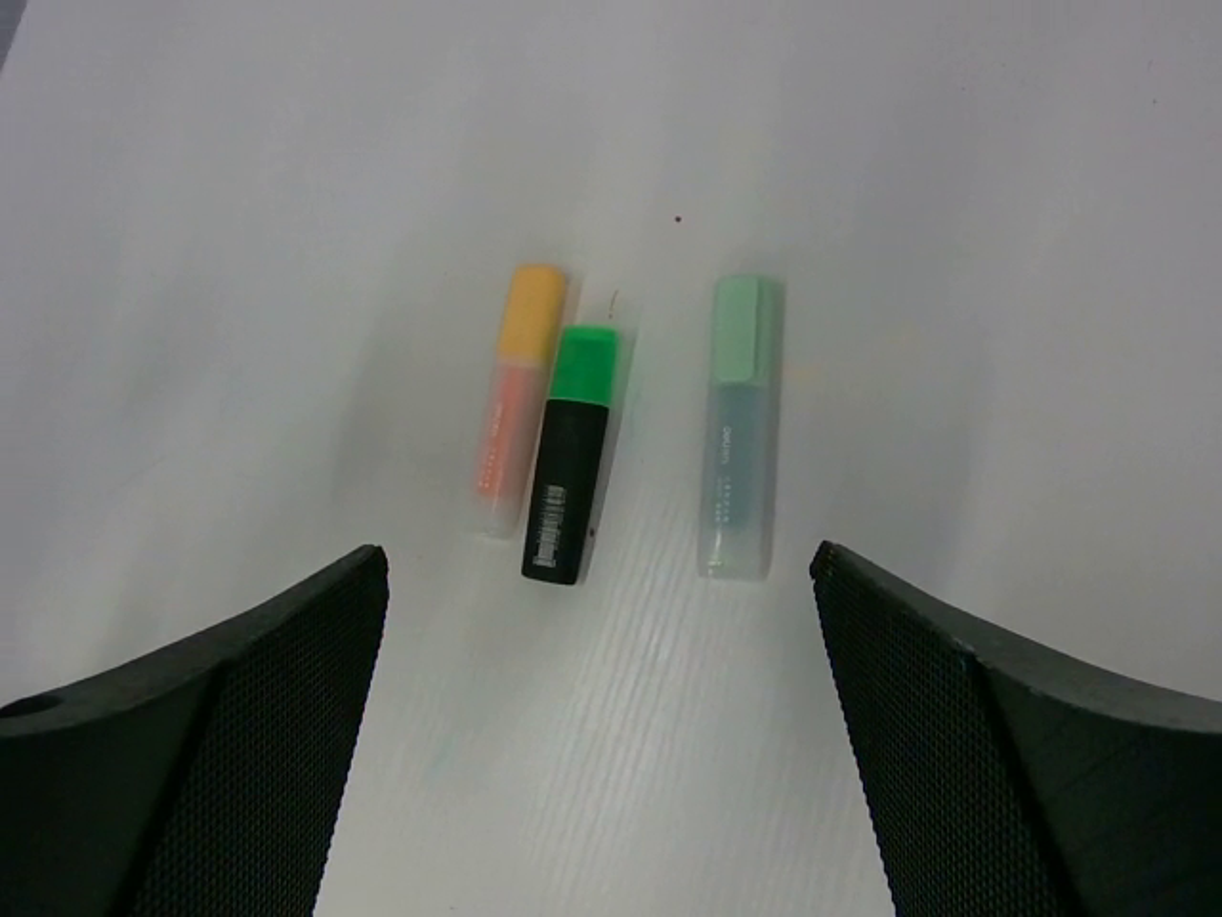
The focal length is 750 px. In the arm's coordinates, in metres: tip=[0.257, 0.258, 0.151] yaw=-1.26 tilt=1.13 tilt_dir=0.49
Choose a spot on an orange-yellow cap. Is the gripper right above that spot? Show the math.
Orange-yellow cap: at (537, 291)
Where the gripper would land: (737, 595)
Error right in the image ≈ -0.075 m
Error up in the image ≈ 0.128 m
Image right, in the arm's axes = (cos(yaw), sin(yaw)) = (cos(-1.26), sin(-1.26)) = (0.306, -0.952)
Image up, in the arm's axes = (-sin(yaw), cos(yaw)) = (0.952, 0.306)
Move = error right × image right + error up × image up = -0.075 × (0.306, -0.952) + 0.128 × (0.952, 0.306) = (0.099, 0.111) m
Target = tip + move = (0.257, 0.258) + (0.099, 0.111) = (0.356, 0.369) m
Distance to move = √(0.099² + 0.111²) = 0.149 m
Lined up (within 0.02 m)? 0.149 ≥ 0.02, so no
